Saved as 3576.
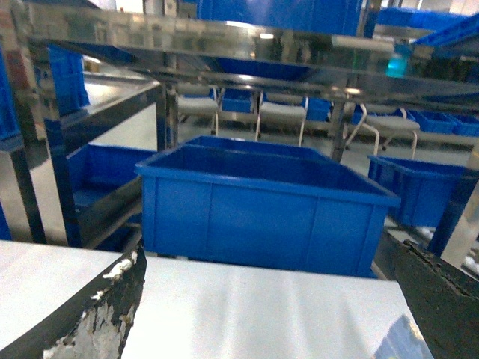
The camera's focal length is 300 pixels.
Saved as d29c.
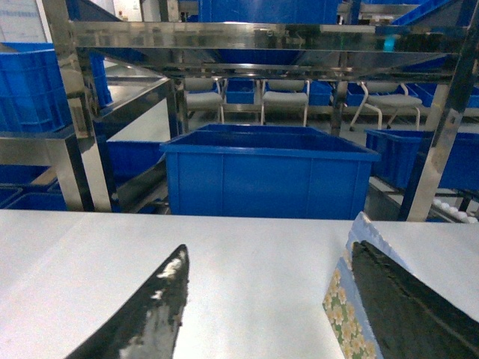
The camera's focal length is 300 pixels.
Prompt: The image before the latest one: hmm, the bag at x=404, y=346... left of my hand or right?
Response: right

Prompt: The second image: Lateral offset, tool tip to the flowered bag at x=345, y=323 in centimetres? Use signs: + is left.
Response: -10.8

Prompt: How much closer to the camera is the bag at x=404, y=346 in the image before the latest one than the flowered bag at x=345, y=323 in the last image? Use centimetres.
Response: 12.6

